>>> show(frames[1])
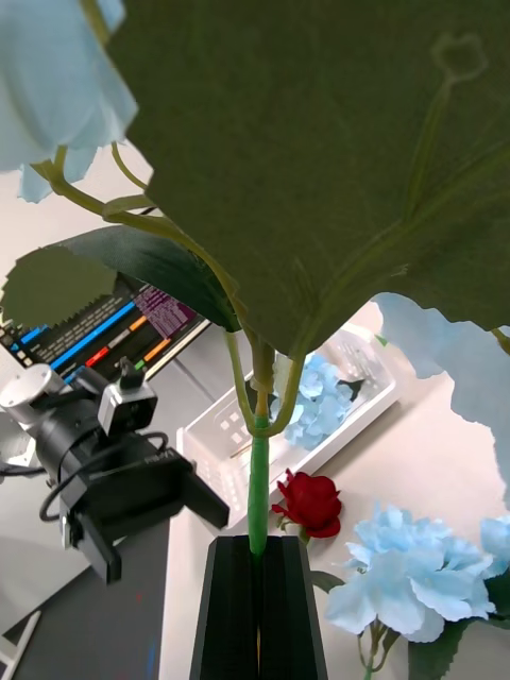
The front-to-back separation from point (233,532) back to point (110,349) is 49.9 inches.
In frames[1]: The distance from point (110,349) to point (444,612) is 69.8 inches.
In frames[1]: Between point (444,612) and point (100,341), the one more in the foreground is point (444,612).
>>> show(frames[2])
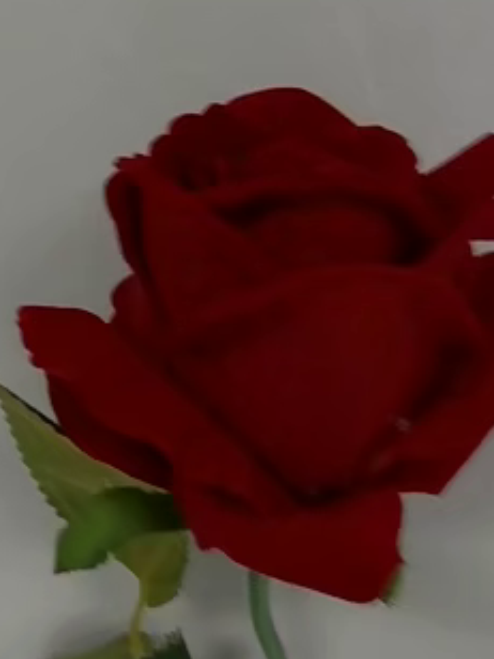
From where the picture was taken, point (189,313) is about 4.8 inches away.
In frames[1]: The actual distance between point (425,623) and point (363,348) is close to 16.5 inches.
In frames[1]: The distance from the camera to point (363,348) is 25.3 inches.
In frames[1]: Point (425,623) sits 10.4 inches from the camera.
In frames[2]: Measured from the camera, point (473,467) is 7.4 inches away.
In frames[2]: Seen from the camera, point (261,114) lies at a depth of 6.1 inches.
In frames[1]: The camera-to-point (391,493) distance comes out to 19.7 inches.
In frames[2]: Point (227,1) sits 7.2 inches from the camera.
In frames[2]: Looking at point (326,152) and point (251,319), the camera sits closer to point (251,319).
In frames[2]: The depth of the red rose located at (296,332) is 4.6 inches.
